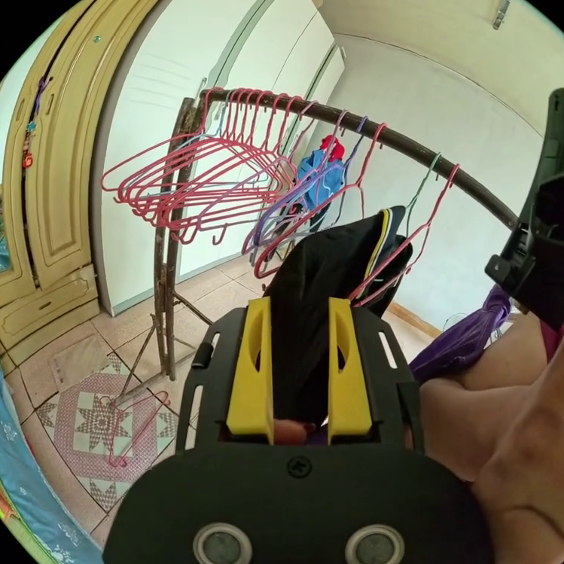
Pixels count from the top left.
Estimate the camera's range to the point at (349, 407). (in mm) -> 62 mm
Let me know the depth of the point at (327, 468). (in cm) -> 4.0 cm
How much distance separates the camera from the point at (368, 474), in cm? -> 3.7 cm
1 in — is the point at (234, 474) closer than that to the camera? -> No
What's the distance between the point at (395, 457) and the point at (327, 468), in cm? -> 2.0 cm
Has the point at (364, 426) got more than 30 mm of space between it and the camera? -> Yes
